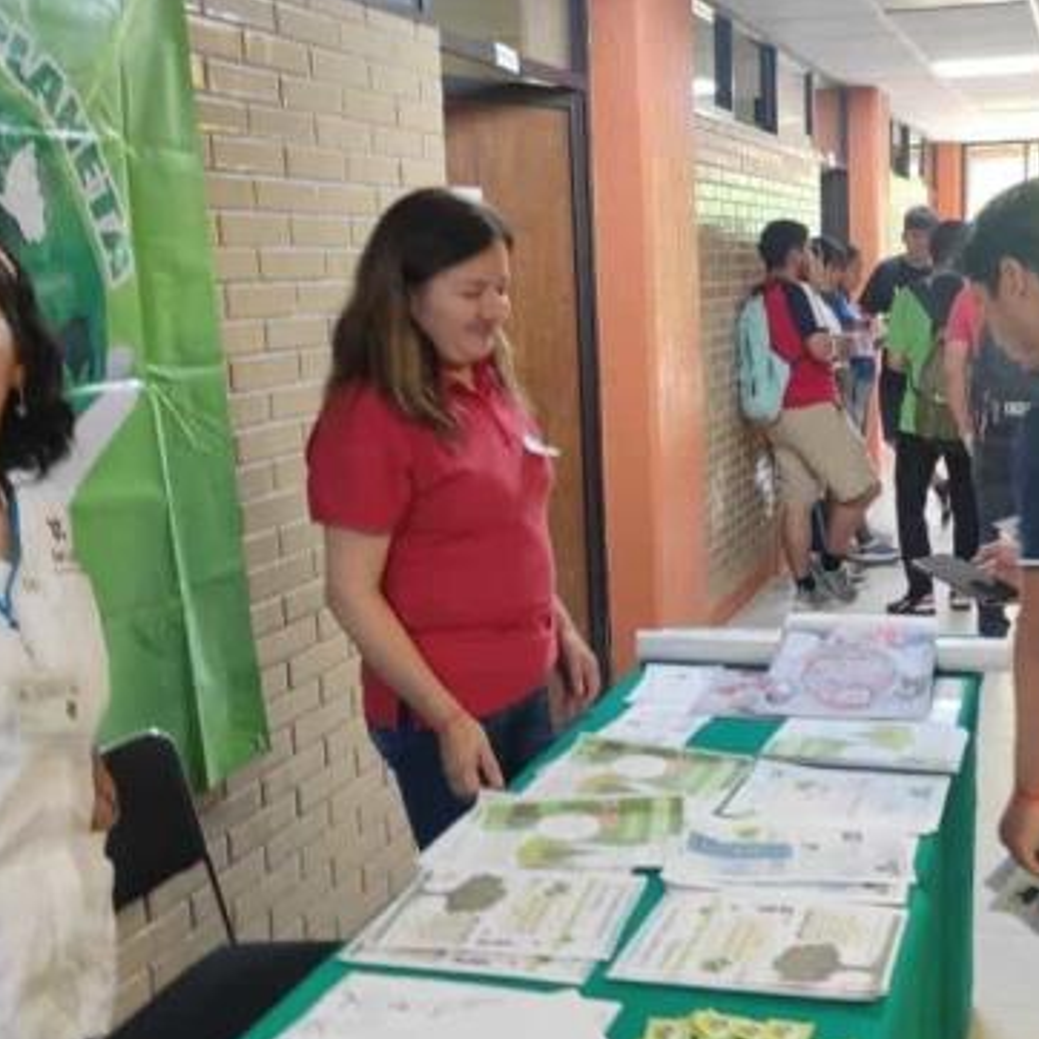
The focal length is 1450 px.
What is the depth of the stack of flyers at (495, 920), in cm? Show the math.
Endpoints: (351, 939), (621, 939)
Physical span ≈ 28.9 cm
Span in pixels = 621 − 351 = 270 px
Depth = focal length × physical span ÷ span in pixels = 1450 × 28.9 ÷ 270 = 155.2 cm
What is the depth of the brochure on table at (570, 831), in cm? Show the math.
Endpoints: (450, 830), (681, 833)
Physical span ≈ 28.3 cm
Span in pixels = √((681 − 450)² + (833 − 830)²) = 231 px
Depth = focal length × physical span ÷ span in pixels = 1450 × 28.3 ÷ 231 = 177.6 cm
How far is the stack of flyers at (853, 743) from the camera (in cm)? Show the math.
Endpoints: (769, 738), (966, 748)
Physical span ≈ 28.0 cm
Span in pixels = √((966 − 769)² + (748 − 738)²) = 197 px
Depth = focal length × physical span ÷ span in pixels = 1450 × 28.0 ÷ 197 = 206.1 cm
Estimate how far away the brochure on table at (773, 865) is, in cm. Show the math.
Endpoints: (667, 856), (916, 875)
Physical span ≈ 29.0 cm
Span in pixels = √((916 − 667)² + (875 − 856)²) = 250 px
Depth = focal length × physical span ÷ span in pixels = 1450 × 29.0 ÷ 250 = 168.2 cm
